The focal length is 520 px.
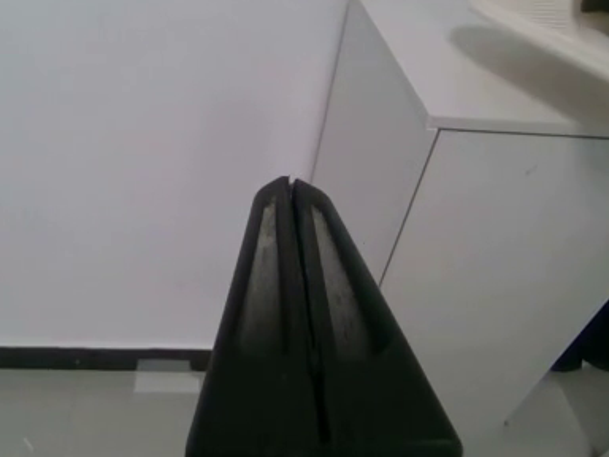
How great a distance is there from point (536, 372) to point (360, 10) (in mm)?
453

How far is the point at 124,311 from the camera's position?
90.0cm

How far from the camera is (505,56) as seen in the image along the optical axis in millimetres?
457

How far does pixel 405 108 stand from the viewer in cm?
41.4

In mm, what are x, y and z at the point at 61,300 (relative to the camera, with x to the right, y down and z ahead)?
(-423, 125, 860)

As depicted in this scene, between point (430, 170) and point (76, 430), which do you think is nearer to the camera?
point (430, 170)

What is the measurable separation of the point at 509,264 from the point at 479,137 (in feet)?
0.476

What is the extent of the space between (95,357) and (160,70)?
0.615 metres

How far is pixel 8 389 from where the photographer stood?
3.073ft

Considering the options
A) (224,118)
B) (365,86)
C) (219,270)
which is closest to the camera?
(365,86)

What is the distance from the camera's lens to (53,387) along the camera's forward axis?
955 millimetres

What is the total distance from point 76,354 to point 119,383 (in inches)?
3.96

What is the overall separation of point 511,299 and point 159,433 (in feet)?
2.319

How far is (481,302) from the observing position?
501 millimetres

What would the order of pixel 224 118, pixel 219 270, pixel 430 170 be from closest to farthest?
pixel 430 170 → pixel 224 118 → pixel 219 270

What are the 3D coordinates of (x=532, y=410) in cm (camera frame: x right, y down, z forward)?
(39.7, 32.0, 96.5)

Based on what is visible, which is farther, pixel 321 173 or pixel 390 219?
pixel 321 173

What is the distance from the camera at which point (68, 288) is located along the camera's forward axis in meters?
0.840

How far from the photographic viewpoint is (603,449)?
35.41 inches

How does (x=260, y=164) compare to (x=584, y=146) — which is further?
(x=260, y=164)

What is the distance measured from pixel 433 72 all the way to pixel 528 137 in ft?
0.298

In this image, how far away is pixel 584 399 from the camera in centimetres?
95.1

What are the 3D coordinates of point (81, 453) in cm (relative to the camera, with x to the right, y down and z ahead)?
(-39.9, 40.2, 89.2)
